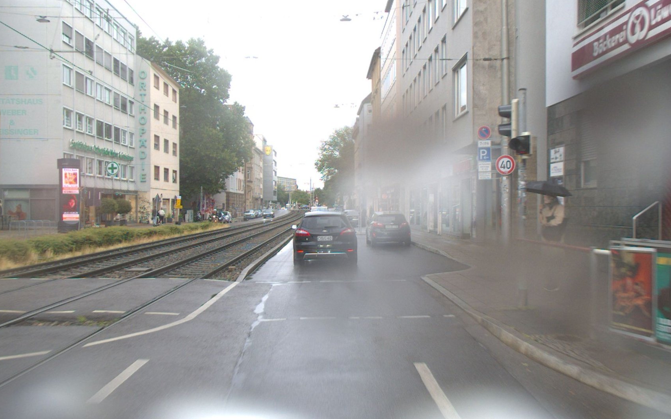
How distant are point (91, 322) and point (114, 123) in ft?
185

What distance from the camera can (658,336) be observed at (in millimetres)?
5859

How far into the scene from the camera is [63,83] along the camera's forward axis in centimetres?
4873

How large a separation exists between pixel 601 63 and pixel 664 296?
365 inches

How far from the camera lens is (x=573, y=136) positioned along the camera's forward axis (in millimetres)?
15709

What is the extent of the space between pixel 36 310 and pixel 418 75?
35.6m

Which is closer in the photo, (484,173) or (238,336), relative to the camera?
(238,336)

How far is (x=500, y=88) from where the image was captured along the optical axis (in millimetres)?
20540

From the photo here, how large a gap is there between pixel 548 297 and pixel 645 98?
500 cm

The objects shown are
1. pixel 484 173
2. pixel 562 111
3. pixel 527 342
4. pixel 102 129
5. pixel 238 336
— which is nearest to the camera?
pixel 527 342

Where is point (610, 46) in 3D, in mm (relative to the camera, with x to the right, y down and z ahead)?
(5699, -3217, 13158)

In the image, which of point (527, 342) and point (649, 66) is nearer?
point (527, 342)

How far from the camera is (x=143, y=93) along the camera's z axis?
67.8 meters

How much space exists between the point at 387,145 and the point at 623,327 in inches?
2097

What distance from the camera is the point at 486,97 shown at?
20542mm

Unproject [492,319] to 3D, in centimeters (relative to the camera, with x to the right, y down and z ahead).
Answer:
(205, 137, 832)

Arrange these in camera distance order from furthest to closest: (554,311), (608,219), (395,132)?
(395,132)
(608,219)
(554,311)

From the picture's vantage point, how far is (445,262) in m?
17.2

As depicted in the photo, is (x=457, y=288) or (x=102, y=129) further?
(x=102, y=129)

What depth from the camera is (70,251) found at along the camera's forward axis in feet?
68.9

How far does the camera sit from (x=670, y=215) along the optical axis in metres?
12.2

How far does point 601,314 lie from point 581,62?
9367 millimetres

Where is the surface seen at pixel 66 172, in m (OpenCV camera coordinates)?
(-17.70, -2.32, 41.94)
